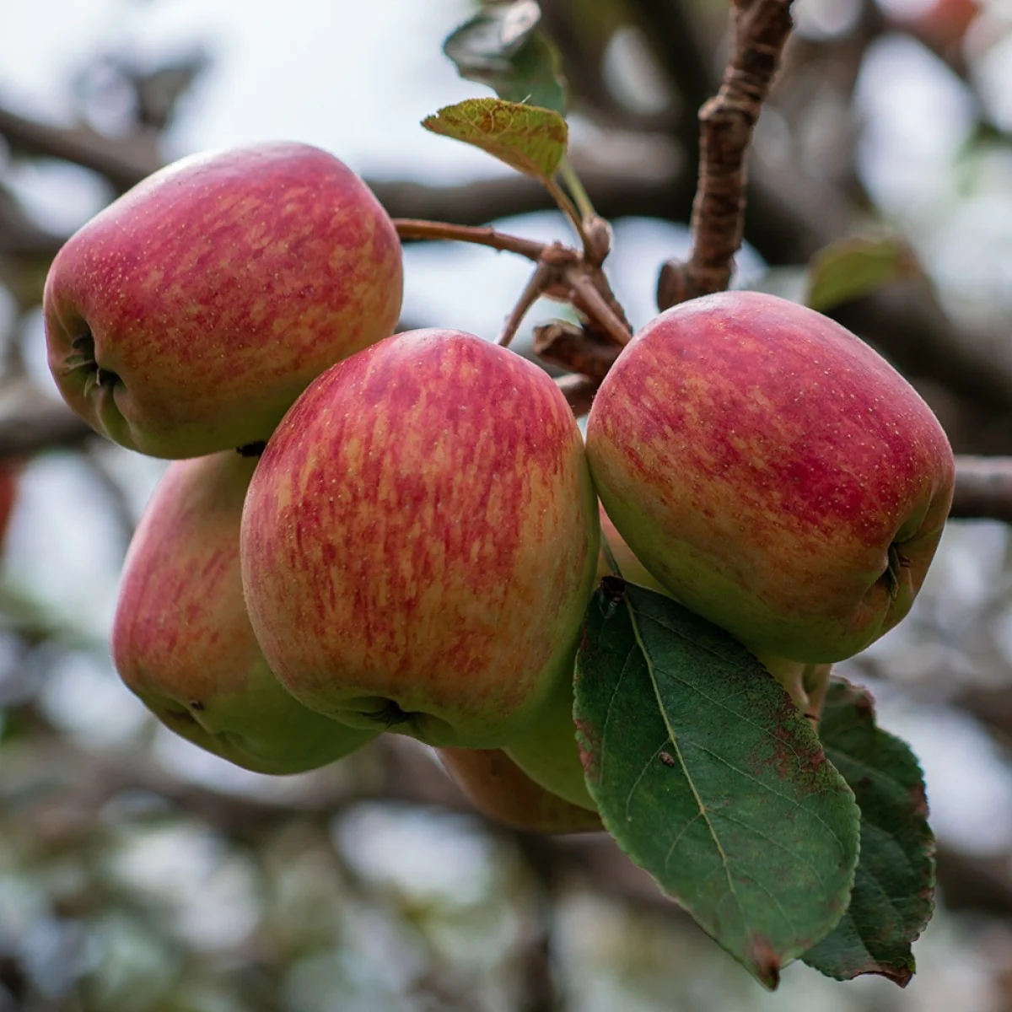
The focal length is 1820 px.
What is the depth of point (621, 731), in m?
0.32
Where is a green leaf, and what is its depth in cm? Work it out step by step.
Location: (712, 777)
Opposite edges: (599, 589), (811, 944)
Apparent span = √((811 - 599)² + (944 - 589)²) = 413 px
Physical span ≈ 7.1 cm
Depth = focal length × physical span / apparent span = 1820 × 7.1 / 413 = 31.3 cm
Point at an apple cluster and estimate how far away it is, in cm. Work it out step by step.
Location: (451, 484)
Opposite edges: (62, 393), (925, 562)
Apparent span = √((925 - 62)² + (562 - 393)²) = 879 px
Physical span ≈ 15.8 cm
Depth = focal length × physical span / apparent span = 1820 × 15.8 / 879 = 32.7 cm
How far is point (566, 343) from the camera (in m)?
0.39
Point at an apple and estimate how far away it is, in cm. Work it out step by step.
Location: (424, 540)
Opposite edges: (411, 734), (436, 330)
Apparent span = √((436 - 411)² + (734 - 330)²) = 405 px
Physical span ≈ 7.1 cm
Depth = focal length × physical span / apparent span = 1820 × 7.1 / 405 = 31.9 cm
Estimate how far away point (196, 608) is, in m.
0.35
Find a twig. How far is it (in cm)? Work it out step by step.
Location: (469, 236)
Opposite edges: (394, 223), (543, 248)
Apparent span = √((543 - 394)² + (248 - 223)²) = 151 px
Physical span ≈ 3.2 cm
Depth = focal length × physical span / apparent span = 1820 × 3.2 / 151 = 38.6 cm
